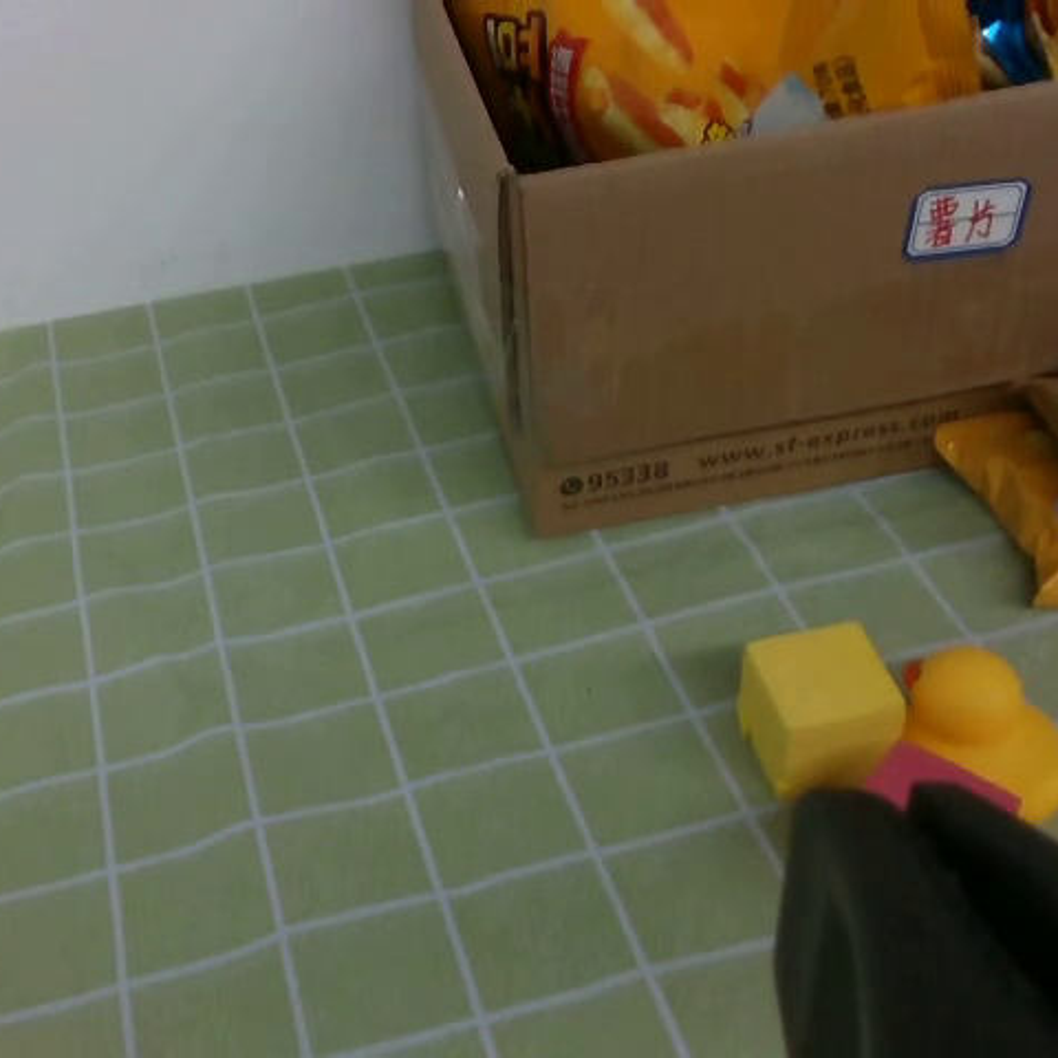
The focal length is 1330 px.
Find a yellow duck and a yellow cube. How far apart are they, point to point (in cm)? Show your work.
Yellow duck: pixel (973, 715), depth ≈ 39.3 cm
Yellow cube: pixel (821, 699), depth ≈ 40.6 cm
Difference in the image plane ≈ 4.0 cm
Depth difference = 40.6 − 39.3 = 1.3 cm
Total distance = √(difference in the image plane² + depth difference²) = √(4.0² + 1.3²) = 4.2 cm
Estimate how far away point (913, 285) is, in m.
0.456
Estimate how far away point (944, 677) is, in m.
0.398
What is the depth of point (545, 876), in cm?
41.5
